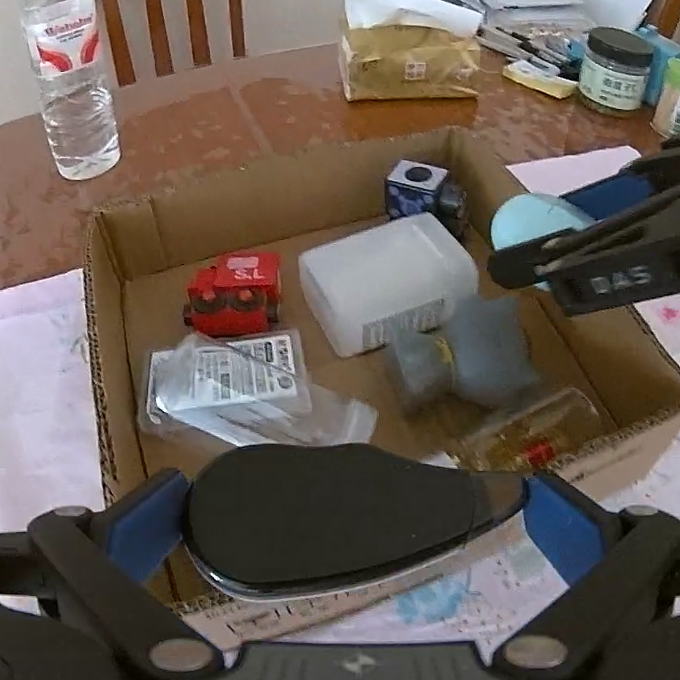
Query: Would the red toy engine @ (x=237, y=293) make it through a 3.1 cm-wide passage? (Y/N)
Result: N
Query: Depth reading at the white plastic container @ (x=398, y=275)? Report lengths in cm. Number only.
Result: 31.8
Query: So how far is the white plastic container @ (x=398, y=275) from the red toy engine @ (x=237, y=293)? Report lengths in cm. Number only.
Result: 8.9
